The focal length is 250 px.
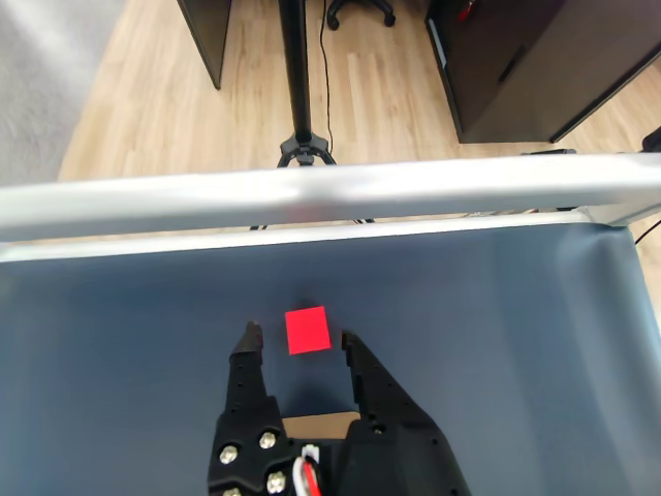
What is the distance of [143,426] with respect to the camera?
16.5 centimetres

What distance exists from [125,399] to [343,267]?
170 mm

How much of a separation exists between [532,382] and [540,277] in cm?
7.4

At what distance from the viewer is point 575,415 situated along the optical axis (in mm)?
172

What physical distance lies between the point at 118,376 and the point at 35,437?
68 mm

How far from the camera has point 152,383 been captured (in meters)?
0.17

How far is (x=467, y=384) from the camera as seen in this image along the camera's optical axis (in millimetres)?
173

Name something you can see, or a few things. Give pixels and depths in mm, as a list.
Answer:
- dark blue-grey table mat [516, 340]: 178 mm

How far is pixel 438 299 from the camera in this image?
0.18 m

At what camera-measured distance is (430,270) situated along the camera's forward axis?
0.601ft

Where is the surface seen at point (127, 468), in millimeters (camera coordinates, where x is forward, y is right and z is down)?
(160, -126, 142)

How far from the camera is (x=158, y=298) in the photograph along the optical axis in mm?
178

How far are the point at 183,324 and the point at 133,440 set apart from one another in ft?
0.26

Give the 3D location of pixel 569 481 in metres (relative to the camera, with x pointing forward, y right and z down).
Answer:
(0.165, 0.166, 0.157)

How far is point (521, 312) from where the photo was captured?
181mm
